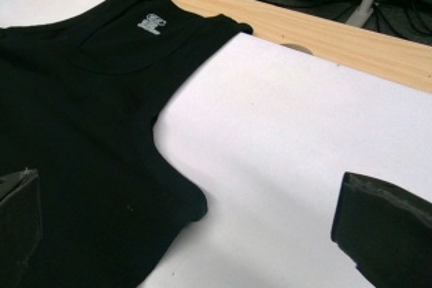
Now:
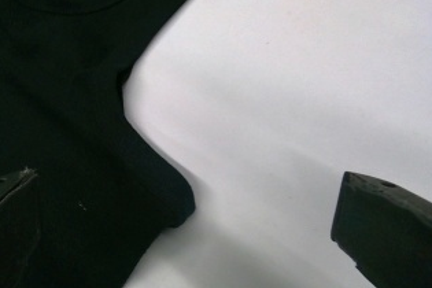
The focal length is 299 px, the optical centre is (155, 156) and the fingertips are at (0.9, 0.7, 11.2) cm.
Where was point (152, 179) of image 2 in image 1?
[178, 190]
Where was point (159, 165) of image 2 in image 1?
[183, 180]
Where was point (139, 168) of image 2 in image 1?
[168, 183]
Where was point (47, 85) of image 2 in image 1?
[96, 125]
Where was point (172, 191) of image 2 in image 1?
[192, 197]
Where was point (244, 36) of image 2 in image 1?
[237, 97]
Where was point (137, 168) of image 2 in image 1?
[167, 183]
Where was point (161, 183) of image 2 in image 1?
[184, 192]
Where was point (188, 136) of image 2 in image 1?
[201, 164]
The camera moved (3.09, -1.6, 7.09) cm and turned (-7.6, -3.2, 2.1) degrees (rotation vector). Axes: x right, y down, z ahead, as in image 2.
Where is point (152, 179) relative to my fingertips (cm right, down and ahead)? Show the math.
Same point in image 1: (178, 190)
Lens distortion: small
Without the rotation = (178, 190) rotated by (7.6, 3.2, -2.1) degrees = (195, 149)
Shift in x = 195 − 152 = 43 px
Pixels from centre = 195 − 155 = 40 px
Depth = (focal length × move right − pixels from centre × move ahead) / shift = (299 × 3.09 − 40 × 7.09) / 43 = (923.91 − 283.6) / 43 = 640.31 / 43 = 14.9 cm
Right of the camera = (x − centre x) × depth / focal length = (152 − 155) × 14.9 / 299 = -0.1 cm
Down from the camera = (y − centre y) × depth / focal length = (179 − 156) × 14.9 / 299 = 1.1 cm
From the fingertips = (right, down, depth) − fingertips = (-0.1, 1.1, 14.9) − (0.9, 0.7, 11.2) = (-1.0, 0.4, 3.7) cm
Between the fingers? no
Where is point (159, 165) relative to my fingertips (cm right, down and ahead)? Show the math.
Same point in image 1: (183, 180)
Lens distortion: small
Without the rotation = (183, 180) rotated by (7.6, 3.2, -2.1) degrees = (200, 139)
Shift in x = 200 − 159 = 41 px
Pixels from centre = 200 − 155 = 45 px
Depth = (focal length × move right − pixels from centre × move ahead) / shift = (299 × 3.09 − 45 × 7.09) / 41 = (923.91 − 319.05) / 41 = 604.86 / 41 = 14.8 cm
Right of the camera = (x − centre x) × depth / focal length = (159 − 155) × 14.8 / 299 = 0.2 cm
Down from the camera = (y − centre y) × depth / focal length = (165 − 156) × 14.8 / 299 = 0.4 cm
From the fingertips = (right, down, depth) − fingertips = (0.2, 0.4, 14.8) − (0.9, 0.7, 11.2) = (-0.7, -0.3, 3.6) cm
Between the fingers? no
